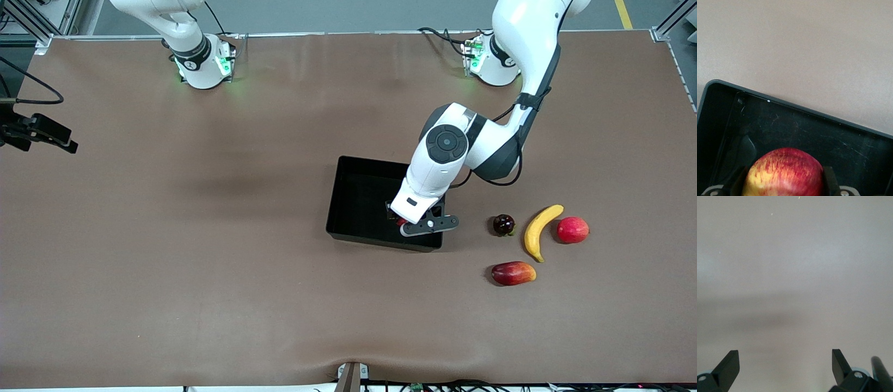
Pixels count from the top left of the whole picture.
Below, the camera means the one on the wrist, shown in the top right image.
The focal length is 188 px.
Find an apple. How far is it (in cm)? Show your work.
Location: (782, 187)
Edge pixels: (743, 186), (823, 186)
Apparent size = 823 - 743 = 80 px
Real size ≈ 5.8 cm
Distance from the camera = focal length · real size / apparent size = 188 · 5.8 / 80 = 13.6 cm
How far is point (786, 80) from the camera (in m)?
0.306
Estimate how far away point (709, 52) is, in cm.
29.6
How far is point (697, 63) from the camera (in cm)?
29.7
